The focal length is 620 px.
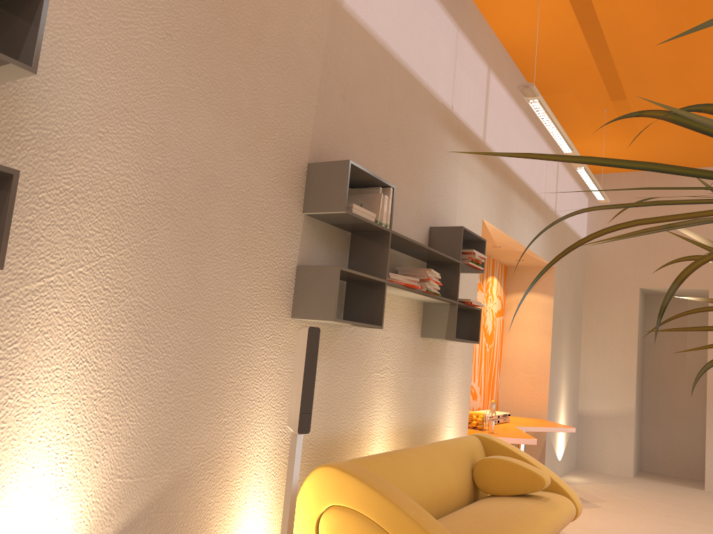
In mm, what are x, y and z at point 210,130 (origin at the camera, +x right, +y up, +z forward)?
(-601, 564, 2546)

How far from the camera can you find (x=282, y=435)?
2.98 meters

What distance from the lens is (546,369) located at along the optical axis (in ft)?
24.4

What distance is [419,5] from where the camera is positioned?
13.8ft

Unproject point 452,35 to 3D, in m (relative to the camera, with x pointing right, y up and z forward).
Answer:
(0.73, 1.77, 4.71)

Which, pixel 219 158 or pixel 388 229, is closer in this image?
pixel 219 158

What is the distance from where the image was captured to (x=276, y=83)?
2910 millimetres

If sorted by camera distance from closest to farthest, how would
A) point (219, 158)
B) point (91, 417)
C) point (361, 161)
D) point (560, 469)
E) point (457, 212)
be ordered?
1. point (91, 417)
2. point (219, 158)
3. point (361, 161)
4. point (457, 212)
5. point (560, 469)

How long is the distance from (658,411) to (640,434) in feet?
1.39

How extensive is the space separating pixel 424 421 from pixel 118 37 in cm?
320

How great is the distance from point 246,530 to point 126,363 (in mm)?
1063

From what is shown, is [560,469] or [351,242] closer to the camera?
[351,242]

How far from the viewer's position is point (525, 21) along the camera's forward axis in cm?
530

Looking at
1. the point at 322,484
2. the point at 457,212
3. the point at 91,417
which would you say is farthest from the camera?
the point at 457,212

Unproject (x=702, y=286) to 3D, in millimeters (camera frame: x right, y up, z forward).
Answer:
(4654, -257, 8296)

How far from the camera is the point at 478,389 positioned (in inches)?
278

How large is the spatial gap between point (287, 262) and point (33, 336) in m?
1.30

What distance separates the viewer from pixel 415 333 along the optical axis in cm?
423

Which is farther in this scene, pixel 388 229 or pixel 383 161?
pixel 383 161

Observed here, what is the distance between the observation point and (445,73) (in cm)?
461

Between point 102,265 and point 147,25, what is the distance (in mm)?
901

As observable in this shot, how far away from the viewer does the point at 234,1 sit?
266 centimetres

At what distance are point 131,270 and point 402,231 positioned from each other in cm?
214
